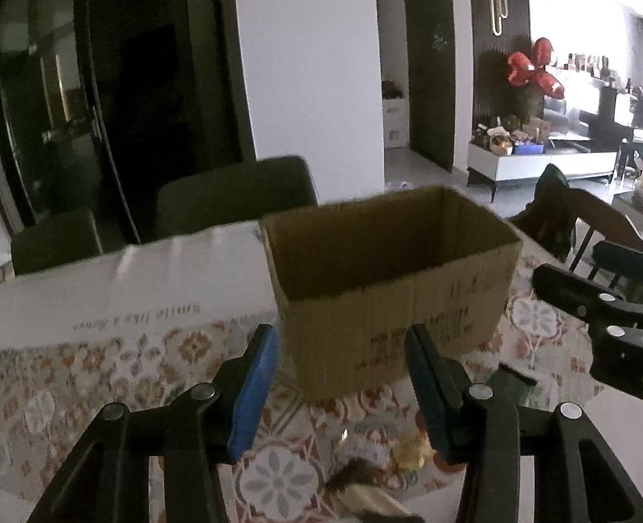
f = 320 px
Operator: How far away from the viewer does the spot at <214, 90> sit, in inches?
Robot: Maybe 48.9in.
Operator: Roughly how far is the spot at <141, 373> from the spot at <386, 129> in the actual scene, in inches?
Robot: Estimated: 138.4in.
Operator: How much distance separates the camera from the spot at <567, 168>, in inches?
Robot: That's 83.8in.
